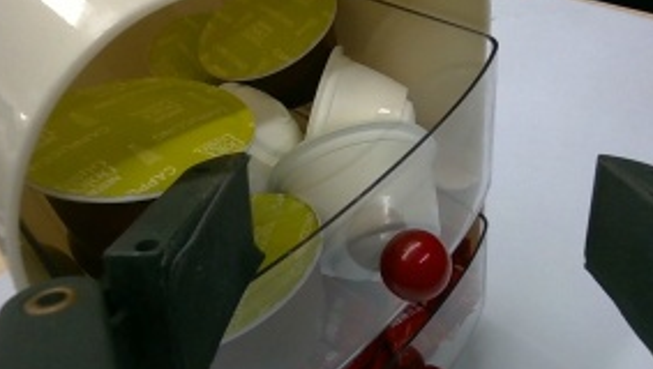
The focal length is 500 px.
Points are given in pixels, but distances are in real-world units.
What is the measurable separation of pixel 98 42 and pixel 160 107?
0.057 m

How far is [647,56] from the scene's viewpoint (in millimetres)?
366

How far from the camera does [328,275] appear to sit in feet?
0.401

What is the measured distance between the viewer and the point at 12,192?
0.068 m

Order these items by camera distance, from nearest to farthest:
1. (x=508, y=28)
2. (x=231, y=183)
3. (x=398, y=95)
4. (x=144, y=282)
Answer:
(x=144, y=282), (x=231, y=183), (x=398, y=95), (x=508, y=28)

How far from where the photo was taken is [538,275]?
0.261 metres

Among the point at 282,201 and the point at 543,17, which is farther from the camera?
the point at 543,17

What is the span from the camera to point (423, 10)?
151mm

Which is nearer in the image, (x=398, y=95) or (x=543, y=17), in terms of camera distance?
(x=398, y=95)

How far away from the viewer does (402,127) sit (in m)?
0.134

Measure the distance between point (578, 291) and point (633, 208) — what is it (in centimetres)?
19.6

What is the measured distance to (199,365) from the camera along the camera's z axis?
77 millimetres

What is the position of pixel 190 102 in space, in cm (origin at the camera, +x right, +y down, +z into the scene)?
(-3.5, -2.1, 13.3)

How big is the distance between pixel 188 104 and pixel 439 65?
7.6 cm

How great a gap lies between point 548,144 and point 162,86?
26.9 cm

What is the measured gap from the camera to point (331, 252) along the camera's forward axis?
11.9cm

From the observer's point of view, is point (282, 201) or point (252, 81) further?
point (252, 81)

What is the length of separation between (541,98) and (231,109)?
29.6cm

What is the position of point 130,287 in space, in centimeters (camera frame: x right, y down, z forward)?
(-2.5, 1.3, 6.8)

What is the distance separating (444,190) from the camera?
13.4 centimetres

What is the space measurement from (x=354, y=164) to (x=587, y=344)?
6.82 inches

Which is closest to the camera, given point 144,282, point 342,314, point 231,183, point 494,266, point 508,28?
point 144,282

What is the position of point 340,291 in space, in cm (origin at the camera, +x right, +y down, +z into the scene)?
(0.4, 2.6, 12.7)
